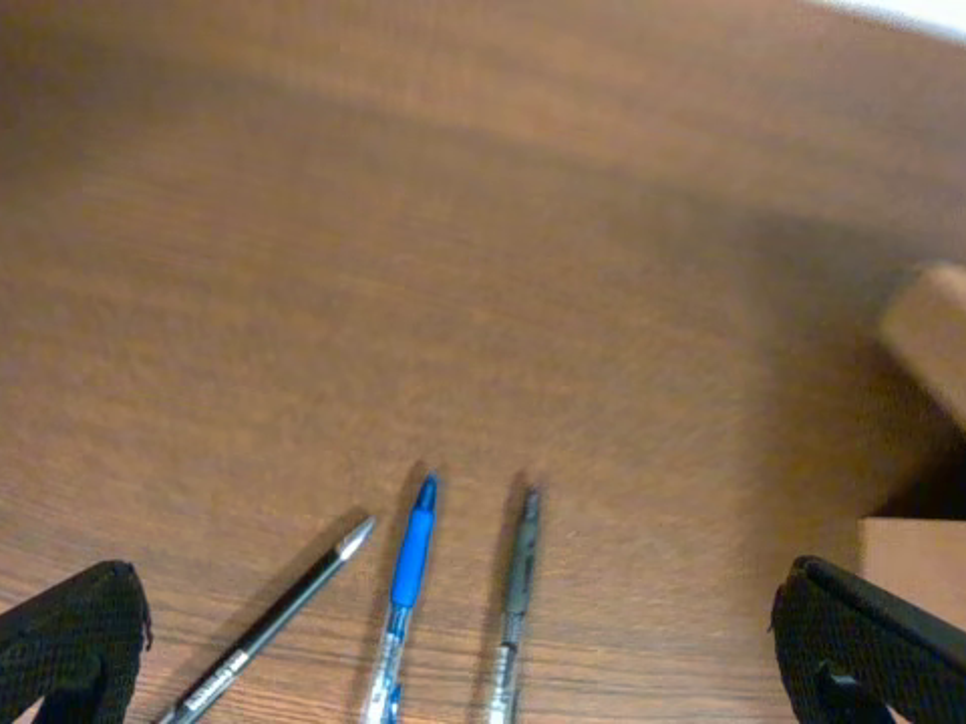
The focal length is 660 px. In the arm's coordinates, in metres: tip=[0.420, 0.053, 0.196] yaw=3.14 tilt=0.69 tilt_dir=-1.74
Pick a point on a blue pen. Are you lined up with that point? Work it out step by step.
Blue pen: at (403, 594)
Going straight down, the gripper lands at: (405, 540)
Gap right in the picture ≈ 0.000 m
Gap up in the picture ≈ -0.023 m
Picture right, in the arm's axes = (cos(yaw), sin(yaw)) = (cos(3.14), sin(3.14)) = (-1.000, 0.002)
Picture up, in the arm's axes = (-sin(yaw), cos(yaw)) = (-0.002, -1.000)
Move = gap right * picture right + gap up * picture up = 0.000 * (-1.000, 0.002) + (-0.023) * (-0.002, -1.000) = (0.000, 0.023) m
Goal = tip + move = (0.420, 0.053) + (0.000, 0.023) = (0.420, 0.076) m
Length of the move = sqrt(0.000^2 + 0.023^2) = 0.023 m
Lined up (within 0.02 m)? 0.023 >= 0.02, so no
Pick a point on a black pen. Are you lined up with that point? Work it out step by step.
Black pen: at (304, 586)
Going straight down, the gripper lands at: (405, 540)
Gap right in the picture ≈ -0.042 m
Gap up in the picture ≈ -0.020 m
Picture right, in the arm's axes = (cos(yaw), sin(yaw)) = (cos(3.14), sin(3.14)) = (-1.000, 0.002)
Picture up, in the arm's axes = (-sin(yaw), cos(yaw)) = (-0.002, -1.000)
Move = gap right * picture right + gap up * picture up = -0.042 * (-1.000, 0.002) + (-0.020) * (-0.002, -1.000) = (0.042, 0.020) m
Goal = tip + move = (0.420, 0.053) + (0.042, 0.020) = (0.462, 0.073) m
Length of the move = sqrt(0.042^2 + 0.020^2) = 0.047 m
Lined up (within 0.02 m)? 0.047 >= 0.02, so no
